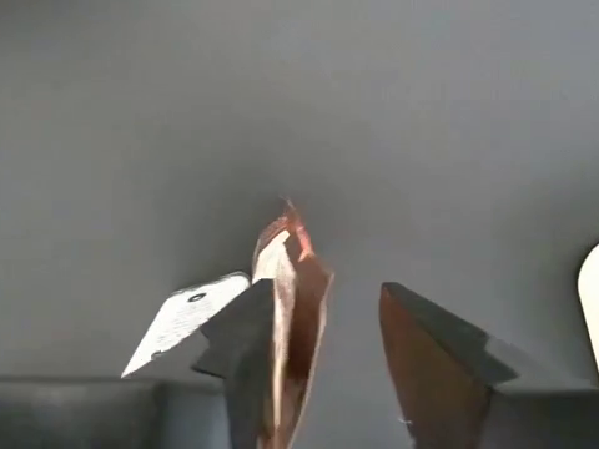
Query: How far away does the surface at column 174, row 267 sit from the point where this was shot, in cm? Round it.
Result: Approx. 19cm
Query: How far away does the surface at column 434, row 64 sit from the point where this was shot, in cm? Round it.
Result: Approx. 18cm
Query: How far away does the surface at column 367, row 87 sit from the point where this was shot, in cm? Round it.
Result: Approx. 18cm
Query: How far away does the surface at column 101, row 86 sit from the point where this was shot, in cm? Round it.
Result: Approx. 17cm
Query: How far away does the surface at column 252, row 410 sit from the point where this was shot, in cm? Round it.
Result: Approx. 8cm
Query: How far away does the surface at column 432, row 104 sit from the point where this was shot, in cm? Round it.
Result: Approx. 19cm
